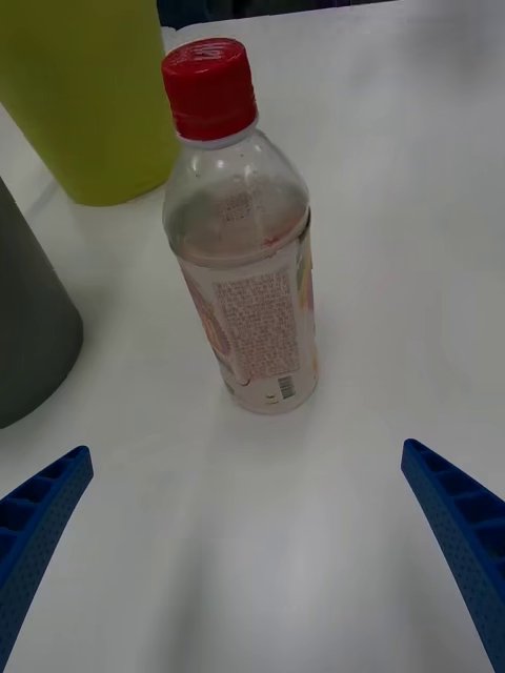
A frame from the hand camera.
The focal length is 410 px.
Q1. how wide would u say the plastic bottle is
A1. 6.5cm, roughly.

